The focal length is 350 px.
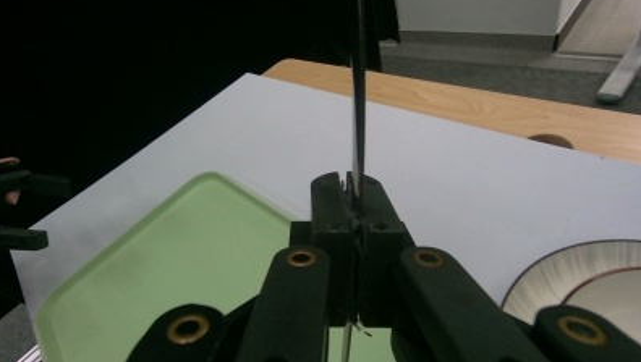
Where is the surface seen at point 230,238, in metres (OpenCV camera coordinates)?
(-0.103, 0.066, 0.401)

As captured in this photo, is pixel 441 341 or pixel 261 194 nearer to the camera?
pixel 441 341

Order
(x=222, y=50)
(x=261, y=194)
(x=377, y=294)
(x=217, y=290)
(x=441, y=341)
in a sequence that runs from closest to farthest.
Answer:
(x=441, y=341)
(x=377, y=294)
(x=217, y=290)
(x=261, y=194)
(x=222, y=50)

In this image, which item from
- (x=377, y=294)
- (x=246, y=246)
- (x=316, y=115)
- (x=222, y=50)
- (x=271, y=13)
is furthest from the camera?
(x=271, y=13)

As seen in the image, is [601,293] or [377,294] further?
[601,293]

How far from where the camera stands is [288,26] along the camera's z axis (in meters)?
1.346

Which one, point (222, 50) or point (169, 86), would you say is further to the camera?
point (222, 50)

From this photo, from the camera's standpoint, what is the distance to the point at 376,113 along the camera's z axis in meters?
0.489

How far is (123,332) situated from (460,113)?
47.4 cm

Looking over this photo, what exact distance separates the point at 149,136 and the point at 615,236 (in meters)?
1.097

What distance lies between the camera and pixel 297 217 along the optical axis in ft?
1.274

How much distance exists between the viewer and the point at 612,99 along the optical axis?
1.177 metres

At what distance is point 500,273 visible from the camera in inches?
11.34

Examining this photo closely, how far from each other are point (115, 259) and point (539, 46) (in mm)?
1741

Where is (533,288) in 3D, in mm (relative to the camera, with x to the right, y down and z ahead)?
(151, 77, 251)

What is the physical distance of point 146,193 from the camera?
1.696 feet

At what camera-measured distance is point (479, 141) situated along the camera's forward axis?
0.396m

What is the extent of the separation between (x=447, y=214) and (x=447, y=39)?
67.06 inches

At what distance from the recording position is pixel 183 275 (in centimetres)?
38.3

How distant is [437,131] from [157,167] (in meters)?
0.425

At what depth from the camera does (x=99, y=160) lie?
3.192 ft

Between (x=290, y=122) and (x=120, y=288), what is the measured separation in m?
0.316

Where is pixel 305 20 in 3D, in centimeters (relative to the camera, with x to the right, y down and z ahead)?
(-6.2, -64.1, 139.7)
